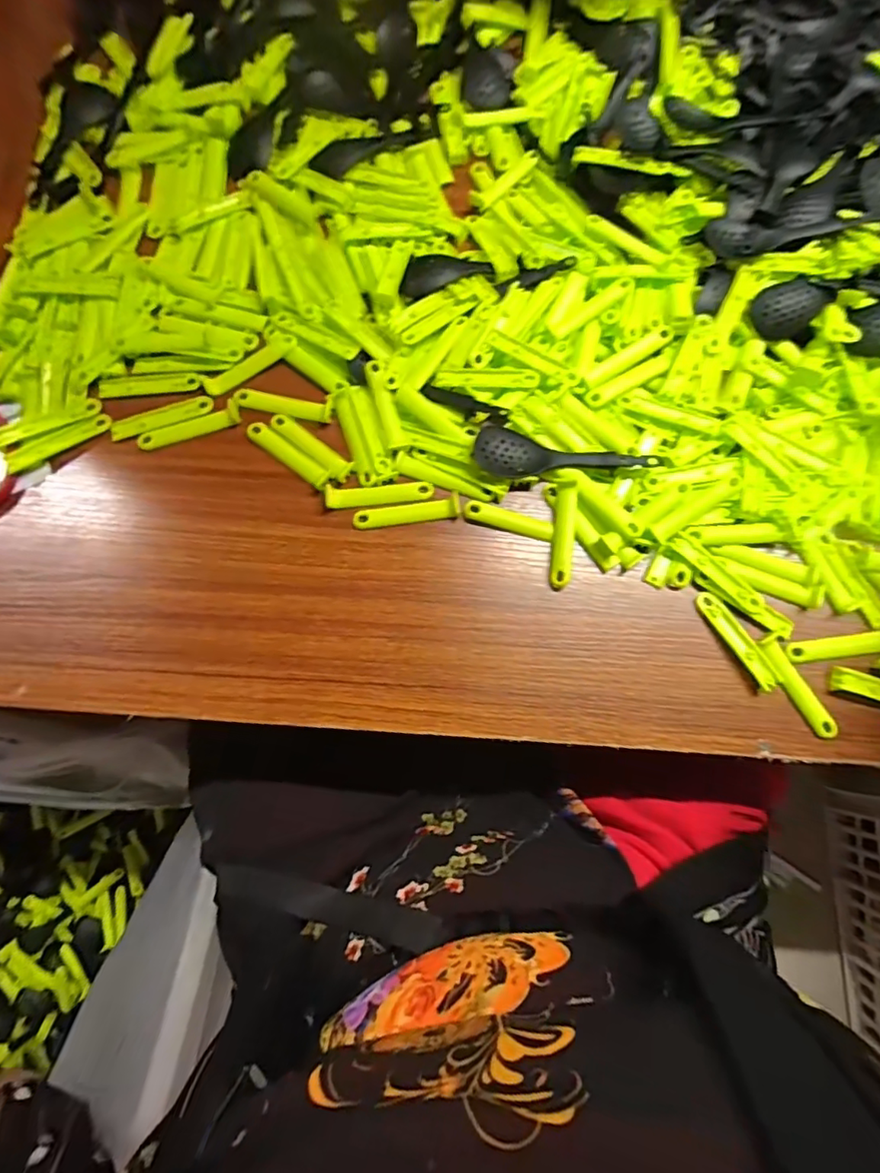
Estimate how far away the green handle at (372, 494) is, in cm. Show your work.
Edges: (323, 498), (433, 493)
Real size ≈ 7.9 cm
Size in the image = √((433 − 323)² + (498 − 493)²) = 110 px
Focal length ≈ 560 px
Distance from the camera = focal length × real size / size in the image = 560 × 7.9 / 110 = 40.2 cm
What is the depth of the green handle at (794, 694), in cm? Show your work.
Edges: (763, 638), (832, 739)
Real size ≈ 8.3 cm
Size in the image = √((832 − 763)² + (739 − 638)²) = 122 px
Distance from the camera = focal length × real size / size in the image = 560 × 8.3 / 122 = 38.1 cm
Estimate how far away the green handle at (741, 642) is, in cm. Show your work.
Edges: (700, 592), (775, 689)
Real size ≈ 8.5 cm
Size in the image = √((775 − 700)² + (689 − 592)²) = 123 px
Distance from the camera = focal length × real size / size in the image = 560 × 8.5 / 123 = 38.7 cm
